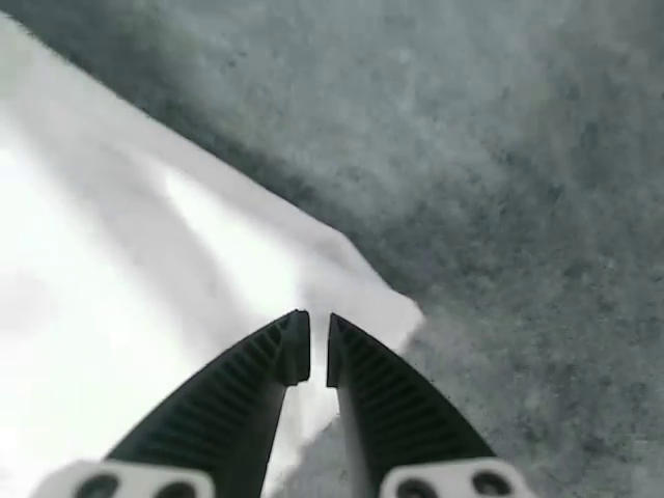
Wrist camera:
the surface at column 201, row 264 minus the surface at column 372, row 480 depth	7 centimeters
the surface at column 445, row 180 distance from viewpoint	14 centimeters
the surface at column 557, row 332–the surface at column 246, row 256 distance	11 centimeters
